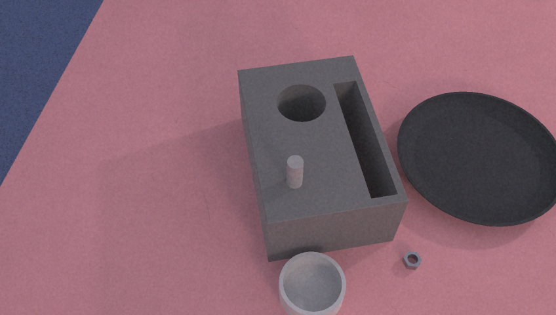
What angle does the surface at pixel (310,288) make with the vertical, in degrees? 90
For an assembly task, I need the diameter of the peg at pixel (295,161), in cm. 1.2
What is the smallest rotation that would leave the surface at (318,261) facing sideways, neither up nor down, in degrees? 1
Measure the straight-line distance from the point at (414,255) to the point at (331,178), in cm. 10.0
